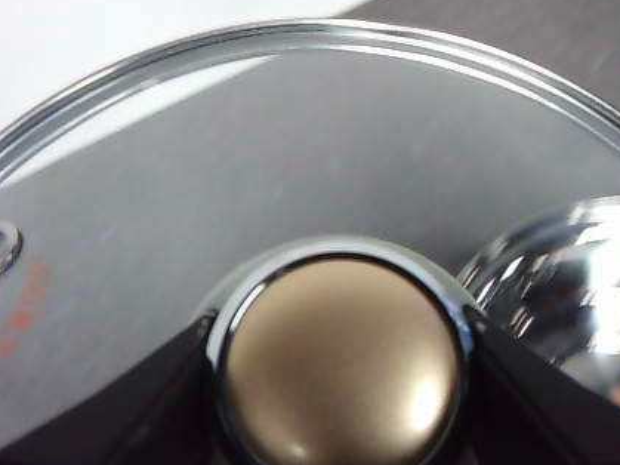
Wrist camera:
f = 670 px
| measured depth of the spot at (203, 326) (inches) | 4.7 |
| more distant: the spot at (290, 368) or the spot at (79, 27) | spot at (79, 27) |
| spatial distance the spot at (249, 45) to the spot at (290, 368) (inches) | 4.3 |
